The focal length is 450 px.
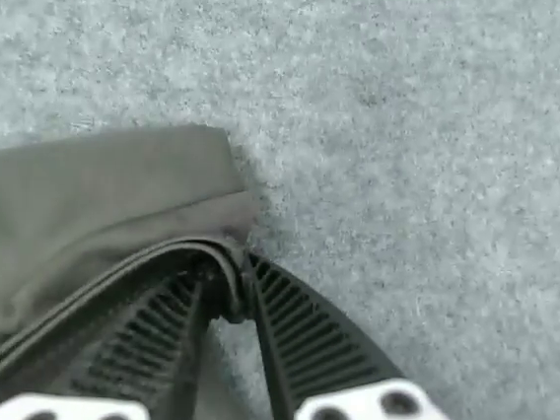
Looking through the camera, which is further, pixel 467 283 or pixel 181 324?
pixel 467 283

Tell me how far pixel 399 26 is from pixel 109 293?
18.4cm

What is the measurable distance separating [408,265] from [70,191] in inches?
5.25

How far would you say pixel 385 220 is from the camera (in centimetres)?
19.3

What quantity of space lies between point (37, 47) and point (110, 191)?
0.080 meters

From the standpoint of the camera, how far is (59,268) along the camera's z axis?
13.5cm

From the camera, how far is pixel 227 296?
128mm

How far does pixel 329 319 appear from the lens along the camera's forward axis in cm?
10.3

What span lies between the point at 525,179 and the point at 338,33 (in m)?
0.113

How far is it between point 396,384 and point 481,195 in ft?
0.490

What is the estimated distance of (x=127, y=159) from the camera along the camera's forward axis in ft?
0.495

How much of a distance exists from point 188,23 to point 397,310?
0.499ft

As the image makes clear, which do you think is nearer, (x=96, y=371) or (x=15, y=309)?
(x=96, y=371)

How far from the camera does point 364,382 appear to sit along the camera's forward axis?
0.085m

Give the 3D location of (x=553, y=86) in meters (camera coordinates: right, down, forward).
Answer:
(0.141, -0.064, 0.236)

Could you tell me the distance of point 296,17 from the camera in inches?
8.30

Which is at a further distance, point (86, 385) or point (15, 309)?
point (15, 309)

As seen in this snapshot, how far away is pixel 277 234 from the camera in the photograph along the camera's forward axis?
180 mm

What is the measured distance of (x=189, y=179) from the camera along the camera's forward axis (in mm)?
156

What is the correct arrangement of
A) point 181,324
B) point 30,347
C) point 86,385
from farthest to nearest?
point 30,347 > point 181,324 > point 86,385

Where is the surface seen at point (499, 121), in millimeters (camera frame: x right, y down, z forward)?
(107, -43, 222)

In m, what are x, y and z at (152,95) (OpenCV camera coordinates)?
(-0.053, -0.048, 0.184)

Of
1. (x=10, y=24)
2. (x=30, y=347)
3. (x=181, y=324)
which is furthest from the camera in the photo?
(x=10, y=24)
